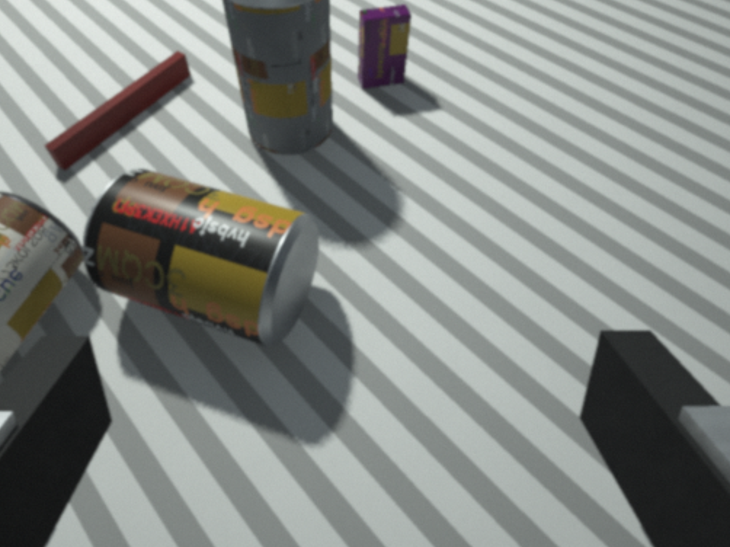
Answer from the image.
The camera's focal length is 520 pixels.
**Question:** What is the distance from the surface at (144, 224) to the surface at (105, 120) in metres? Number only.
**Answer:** 0.18

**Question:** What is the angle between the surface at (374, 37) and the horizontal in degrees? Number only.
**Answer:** 90

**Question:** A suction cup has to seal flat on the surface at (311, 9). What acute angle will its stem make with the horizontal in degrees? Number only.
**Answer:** 0

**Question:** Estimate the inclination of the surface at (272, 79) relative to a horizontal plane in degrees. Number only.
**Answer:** 90

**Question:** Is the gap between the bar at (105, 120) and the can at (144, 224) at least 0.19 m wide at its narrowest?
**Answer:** no

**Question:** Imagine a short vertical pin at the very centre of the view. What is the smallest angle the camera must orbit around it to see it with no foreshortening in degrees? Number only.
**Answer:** 57

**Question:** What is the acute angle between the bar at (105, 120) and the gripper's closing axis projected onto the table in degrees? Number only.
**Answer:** 56

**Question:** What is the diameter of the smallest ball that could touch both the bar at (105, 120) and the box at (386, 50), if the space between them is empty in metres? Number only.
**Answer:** 0.14

